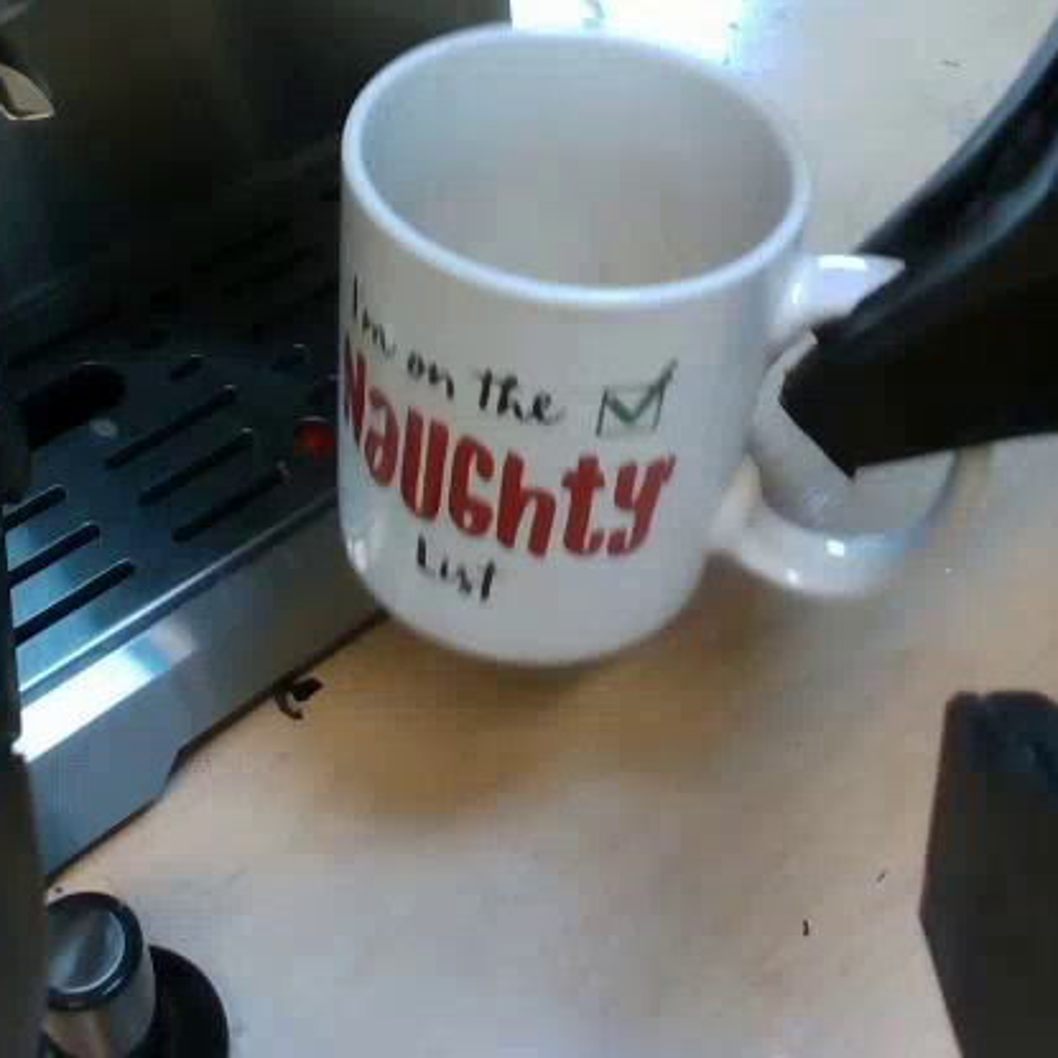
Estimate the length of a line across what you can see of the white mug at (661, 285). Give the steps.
Actual size ≈ 11.3 cm
Opposite edges: (661, 47), (661, 625)
Size in pixels = 625 - 47 = 578 px
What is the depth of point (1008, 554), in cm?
46.5
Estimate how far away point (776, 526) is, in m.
0.307
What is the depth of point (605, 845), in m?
0.402
